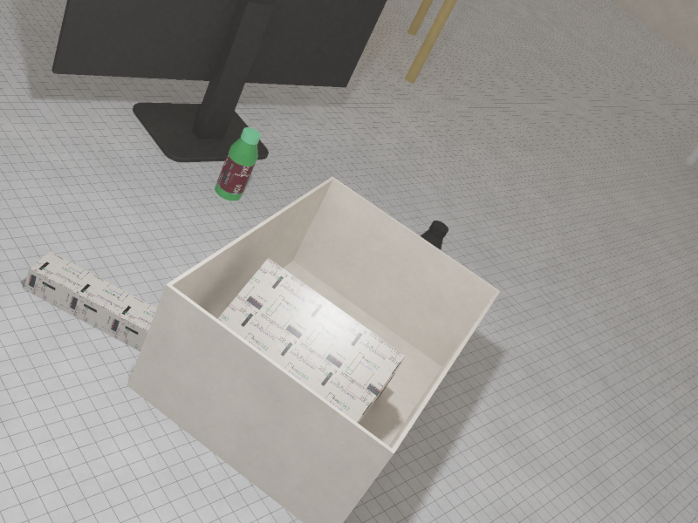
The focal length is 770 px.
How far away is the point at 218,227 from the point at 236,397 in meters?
0.444

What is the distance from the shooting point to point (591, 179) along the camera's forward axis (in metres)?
2.093

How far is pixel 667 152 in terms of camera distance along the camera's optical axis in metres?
2.569

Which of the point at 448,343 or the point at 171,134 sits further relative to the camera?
the point at 171,134

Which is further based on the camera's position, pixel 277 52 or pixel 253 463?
pixel 277 52

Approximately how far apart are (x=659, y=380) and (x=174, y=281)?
99.9 cm

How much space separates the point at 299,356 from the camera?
0.936m

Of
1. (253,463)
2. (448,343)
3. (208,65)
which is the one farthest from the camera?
(208,65)

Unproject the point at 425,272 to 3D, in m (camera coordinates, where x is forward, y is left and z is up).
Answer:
(1.148, -0.113, -0.016)

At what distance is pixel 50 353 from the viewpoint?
0.914 metres

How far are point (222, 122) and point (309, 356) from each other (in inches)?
24.21

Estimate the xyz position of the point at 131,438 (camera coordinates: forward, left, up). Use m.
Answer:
(0.872, 0.245, -0.200)

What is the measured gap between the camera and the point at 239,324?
946 mm

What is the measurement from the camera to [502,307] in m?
1.411

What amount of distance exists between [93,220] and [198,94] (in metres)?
0.499

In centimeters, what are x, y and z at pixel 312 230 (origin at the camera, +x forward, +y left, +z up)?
(120.7, 5.7, 4.8)

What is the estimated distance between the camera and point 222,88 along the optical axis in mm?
1341

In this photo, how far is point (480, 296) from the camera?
1124 mm

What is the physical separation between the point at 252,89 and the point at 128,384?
89.6 centimetres

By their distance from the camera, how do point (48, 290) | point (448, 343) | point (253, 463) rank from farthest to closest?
point (448, 343)
point (48, 290)
point (253, 463)

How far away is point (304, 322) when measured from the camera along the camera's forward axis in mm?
952

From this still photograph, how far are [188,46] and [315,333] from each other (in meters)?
0.589
